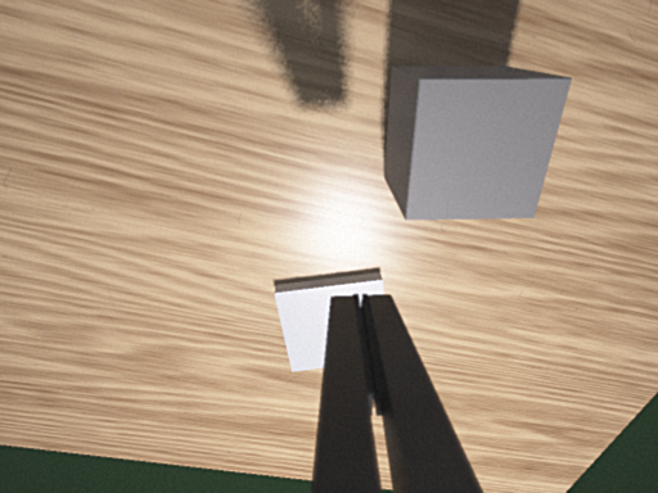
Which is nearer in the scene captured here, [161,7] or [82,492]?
[161,7]

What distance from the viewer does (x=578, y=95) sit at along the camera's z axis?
0.171m

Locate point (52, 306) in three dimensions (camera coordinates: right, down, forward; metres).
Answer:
(-0.148, 0.032, 0.212)

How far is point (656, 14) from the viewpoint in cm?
15.8

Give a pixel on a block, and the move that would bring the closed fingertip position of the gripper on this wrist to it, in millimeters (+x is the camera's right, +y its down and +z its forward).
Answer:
(471, 140), offset (37, -52, 11)

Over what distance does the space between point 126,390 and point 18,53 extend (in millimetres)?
188

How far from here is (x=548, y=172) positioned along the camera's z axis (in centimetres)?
18.8

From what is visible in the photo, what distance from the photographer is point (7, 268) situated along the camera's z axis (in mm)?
200

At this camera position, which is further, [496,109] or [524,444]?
[524,444]

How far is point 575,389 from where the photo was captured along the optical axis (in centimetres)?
26.1

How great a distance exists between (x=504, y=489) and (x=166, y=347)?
11.06 inches

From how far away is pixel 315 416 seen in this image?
0.263 metres

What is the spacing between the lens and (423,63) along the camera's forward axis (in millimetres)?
163

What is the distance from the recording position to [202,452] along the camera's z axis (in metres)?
0.276

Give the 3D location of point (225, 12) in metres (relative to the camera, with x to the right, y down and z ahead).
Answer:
(-0.039, -0.089, 0.151)

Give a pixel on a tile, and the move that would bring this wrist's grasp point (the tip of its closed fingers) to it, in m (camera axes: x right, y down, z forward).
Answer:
(312, 313), offset (-0.018, 0.019, 0.093)

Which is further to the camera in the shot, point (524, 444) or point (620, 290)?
point (524, 444)

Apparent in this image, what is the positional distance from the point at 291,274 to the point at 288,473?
6.82 inches

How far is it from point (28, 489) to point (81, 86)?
1.789 m
